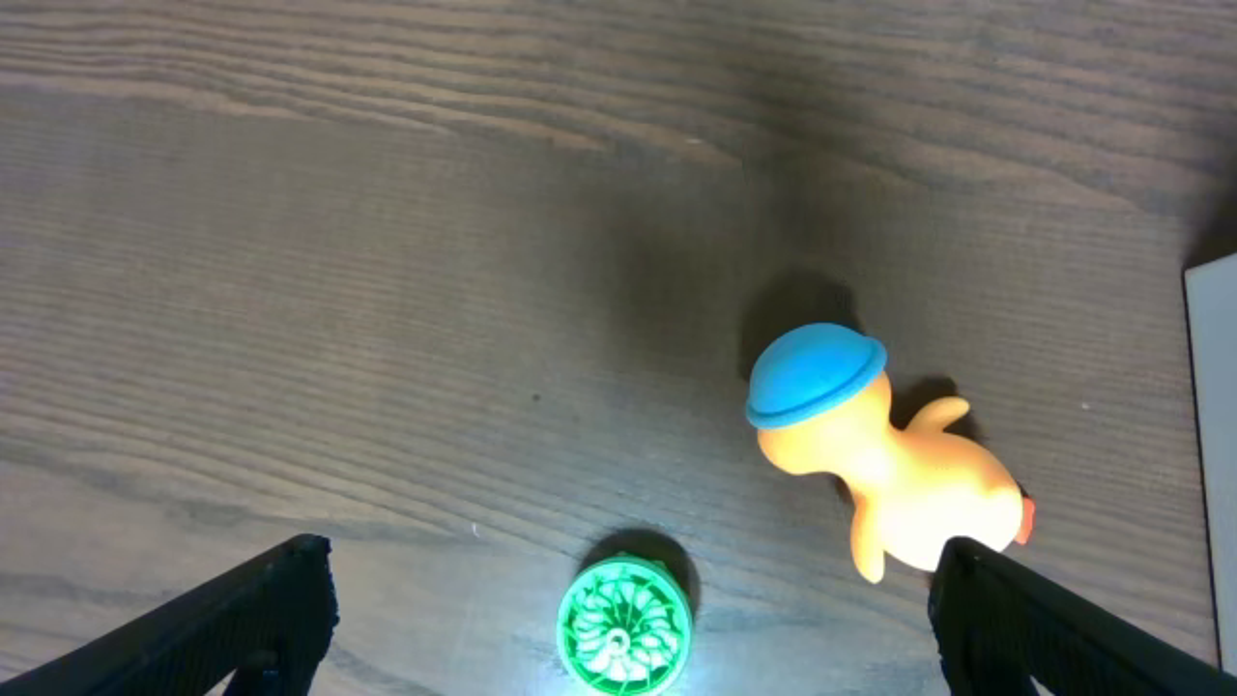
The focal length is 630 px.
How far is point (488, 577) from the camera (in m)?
0.267
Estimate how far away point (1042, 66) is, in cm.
26.7
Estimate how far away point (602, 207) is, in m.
0.284
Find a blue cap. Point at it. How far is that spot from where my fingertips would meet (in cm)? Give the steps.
Where the fingertips would meet: at (617, 571), depth ≈ 9.5 cm
Blue cap: at (822, 364), depth ≈ 21.3 cm
Ahead = object depth - fingertip depth = 21.3 - 9.5 = 11.8 cm
Right of the fingertips ≈ 6.8 cm
Down from the fingertips ≈ -2.9 cm
Distance = √(ahead² + right² + down²) = √(11.8² + 6.8² + (-2.9)²) = 13.9 cm
